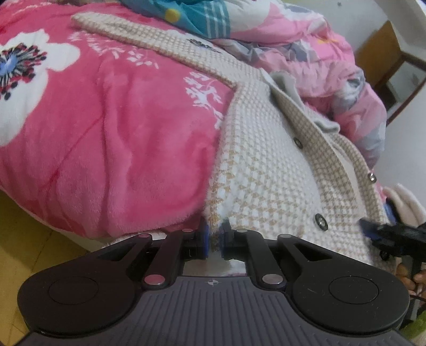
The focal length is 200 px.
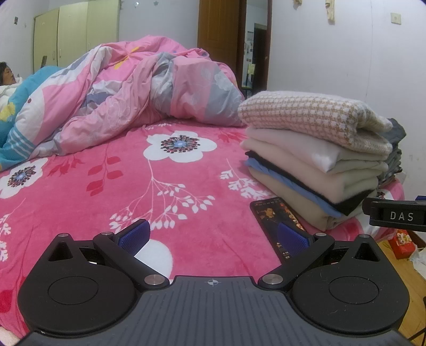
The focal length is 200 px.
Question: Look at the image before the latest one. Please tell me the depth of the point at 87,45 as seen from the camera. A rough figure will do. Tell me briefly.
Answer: Maybe 21cm.

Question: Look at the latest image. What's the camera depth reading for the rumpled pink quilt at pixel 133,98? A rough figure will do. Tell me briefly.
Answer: That's 68cm.

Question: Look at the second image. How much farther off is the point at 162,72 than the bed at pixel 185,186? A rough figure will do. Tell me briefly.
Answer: It's 28cm farther away.

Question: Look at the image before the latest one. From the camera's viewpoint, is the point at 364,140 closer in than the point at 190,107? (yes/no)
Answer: no

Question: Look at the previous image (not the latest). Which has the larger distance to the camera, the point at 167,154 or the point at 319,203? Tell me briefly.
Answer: The point at 319,203.

